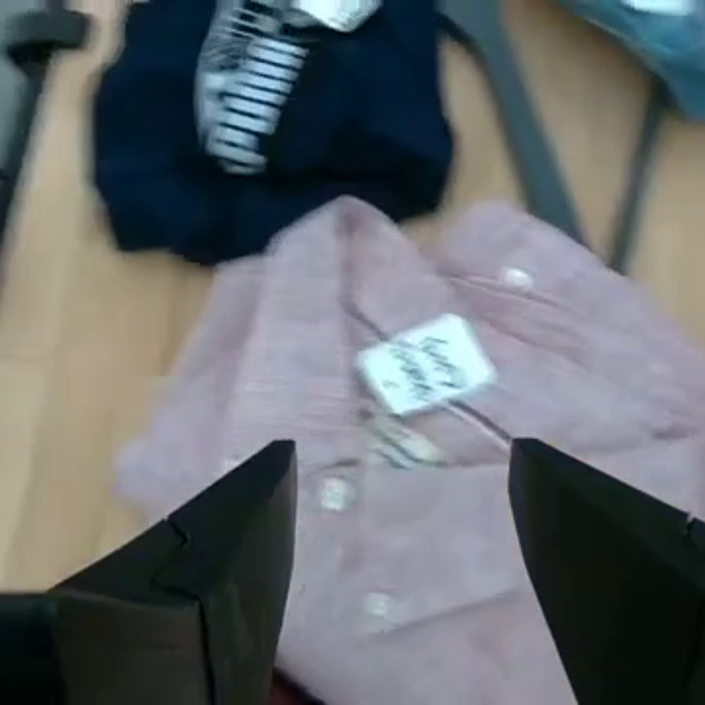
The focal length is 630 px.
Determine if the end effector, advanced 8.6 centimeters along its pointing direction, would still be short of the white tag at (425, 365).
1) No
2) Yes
2
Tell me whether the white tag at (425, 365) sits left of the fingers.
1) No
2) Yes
1
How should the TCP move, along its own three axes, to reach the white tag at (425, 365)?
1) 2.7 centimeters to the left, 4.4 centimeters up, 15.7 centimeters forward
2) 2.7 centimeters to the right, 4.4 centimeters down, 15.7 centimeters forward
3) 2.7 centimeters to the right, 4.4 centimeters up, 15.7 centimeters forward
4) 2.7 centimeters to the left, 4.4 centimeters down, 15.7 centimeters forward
2
